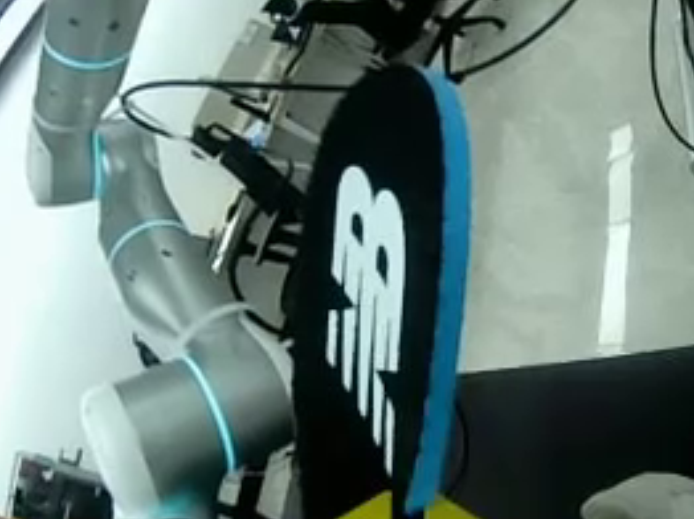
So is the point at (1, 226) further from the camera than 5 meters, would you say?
Nope.

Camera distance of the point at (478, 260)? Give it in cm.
209.7 centimeters.

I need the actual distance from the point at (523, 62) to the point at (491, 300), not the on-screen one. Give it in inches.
Straight line: 48.1 inches.

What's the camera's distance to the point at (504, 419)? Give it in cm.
Depth: 50.7 centimeters.

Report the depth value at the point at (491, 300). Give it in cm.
191.5 centimeters from the camera.

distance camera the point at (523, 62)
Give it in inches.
94.9 inches or so.

